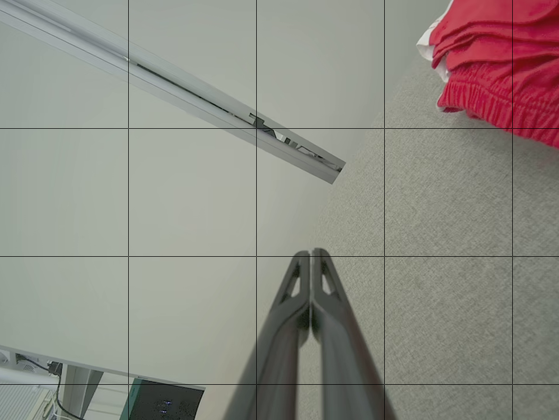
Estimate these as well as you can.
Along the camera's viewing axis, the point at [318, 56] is 62 centimeters out.
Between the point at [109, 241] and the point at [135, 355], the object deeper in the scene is the point at [135, 355].
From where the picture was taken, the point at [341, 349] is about 6 centimeters away.
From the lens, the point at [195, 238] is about 79 centimeters away.
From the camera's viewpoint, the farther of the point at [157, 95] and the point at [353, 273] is the point at [157, 95].
